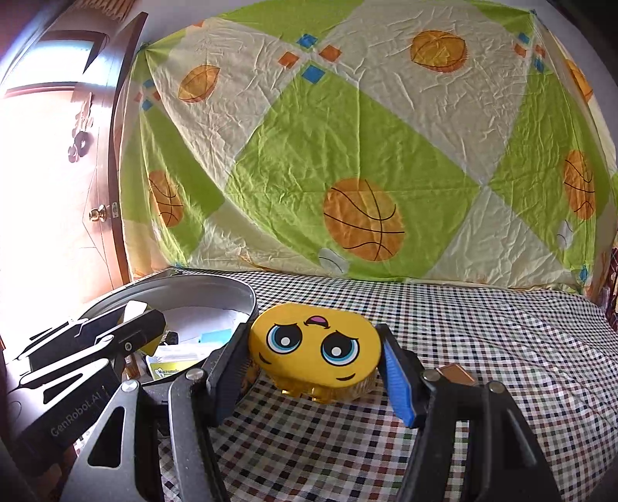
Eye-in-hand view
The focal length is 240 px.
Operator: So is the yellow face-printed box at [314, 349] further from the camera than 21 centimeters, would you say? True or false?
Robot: False.
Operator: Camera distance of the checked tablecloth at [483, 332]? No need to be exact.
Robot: Roughly 28 centimeters.
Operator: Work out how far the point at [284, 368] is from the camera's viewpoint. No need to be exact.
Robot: Roughly 10 centimeters.
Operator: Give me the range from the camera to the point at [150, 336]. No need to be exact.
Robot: Roughly 12 centimeters.
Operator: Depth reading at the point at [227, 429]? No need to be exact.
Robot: Roughly 16 centimeters.
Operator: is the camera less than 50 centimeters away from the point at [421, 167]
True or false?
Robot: True.
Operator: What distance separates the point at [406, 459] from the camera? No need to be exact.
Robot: Roughly 13 centimeters.
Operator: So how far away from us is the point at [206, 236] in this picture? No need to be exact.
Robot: Roughly 55 centimeters.
